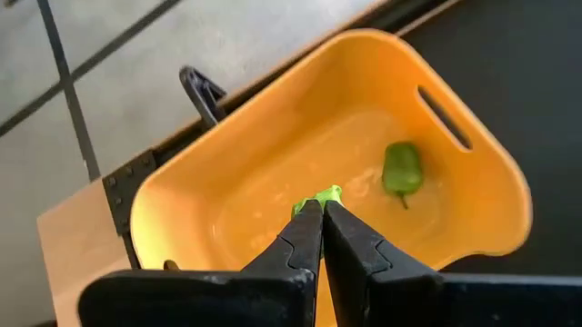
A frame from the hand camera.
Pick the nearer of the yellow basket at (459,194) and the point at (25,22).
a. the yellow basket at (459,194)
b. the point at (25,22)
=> a
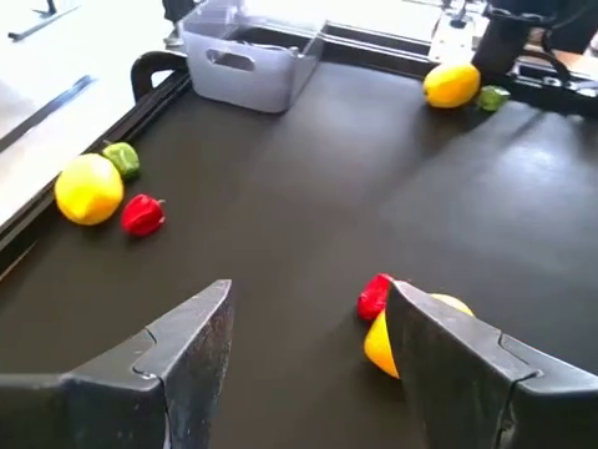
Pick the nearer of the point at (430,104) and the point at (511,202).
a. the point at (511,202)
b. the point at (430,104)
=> a
